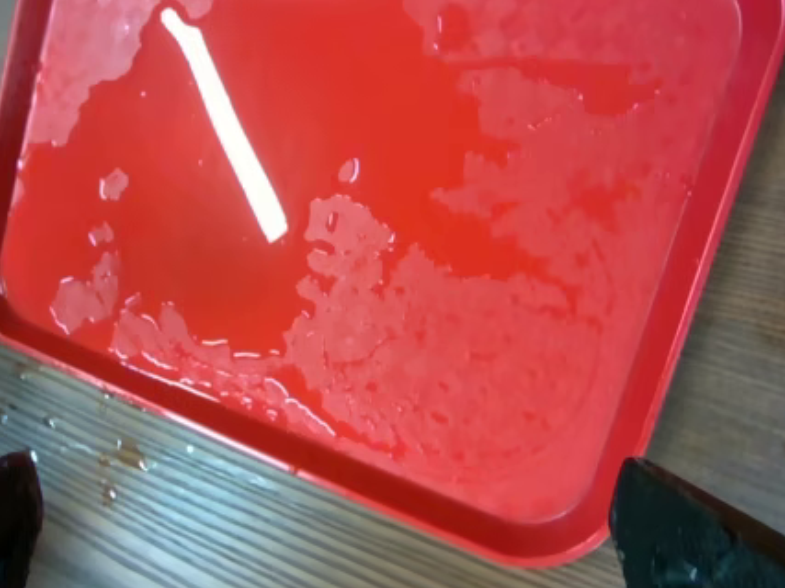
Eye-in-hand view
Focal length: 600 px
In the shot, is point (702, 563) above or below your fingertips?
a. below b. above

a

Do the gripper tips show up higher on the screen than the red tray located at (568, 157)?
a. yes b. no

b

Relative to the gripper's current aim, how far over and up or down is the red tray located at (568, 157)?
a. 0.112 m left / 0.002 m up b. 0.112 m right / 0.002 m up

b

